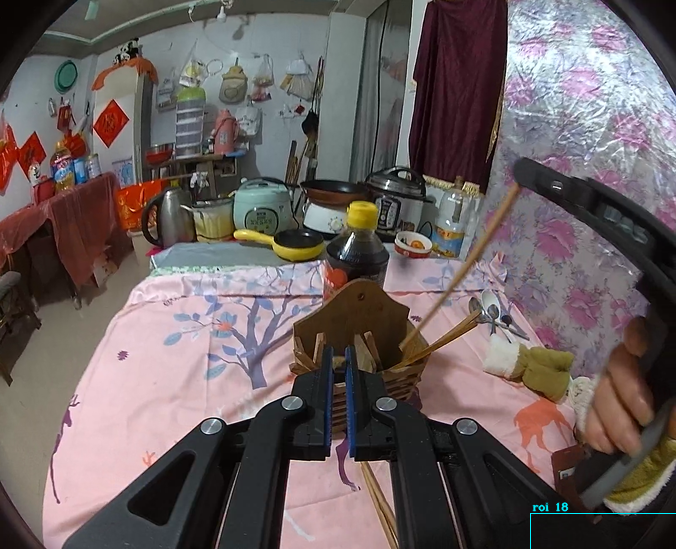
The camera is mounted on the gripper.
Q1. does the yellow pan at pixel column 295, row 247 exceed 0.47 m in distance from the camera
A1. Yes

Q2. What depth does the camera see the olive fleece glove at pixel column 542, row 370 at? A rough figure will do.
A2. 0.34 m

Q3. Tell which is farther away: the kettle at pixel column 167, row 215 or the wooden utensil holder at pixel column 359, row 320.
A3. The kettle

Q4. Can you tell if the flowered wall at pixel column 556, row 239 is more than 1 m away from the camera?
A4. No

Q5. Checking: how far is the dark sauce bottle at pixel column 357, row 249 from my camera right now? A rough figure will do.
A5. 0.29 m

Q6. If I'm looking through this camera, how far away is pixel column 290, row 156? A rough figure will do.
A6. 2.15 m

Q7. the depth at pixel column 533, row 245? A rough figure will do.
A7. 0.54 m

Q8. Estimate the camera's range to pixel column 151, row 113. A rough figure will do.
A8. 1.50 m

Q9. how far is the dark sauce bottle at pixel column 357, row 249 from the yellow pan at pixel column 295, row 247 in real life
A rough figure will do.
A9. 0.45 m

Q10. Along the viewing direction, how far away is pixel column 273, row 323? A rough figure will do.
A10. 0.49 m

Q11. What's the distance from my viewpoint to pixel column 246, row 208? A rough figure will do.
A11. 0.81 m

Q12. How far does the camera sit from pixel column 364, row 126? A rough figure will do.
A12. 1.95 m

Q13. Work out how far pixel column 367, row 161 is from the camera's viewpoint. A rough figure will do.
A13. 2.11 m

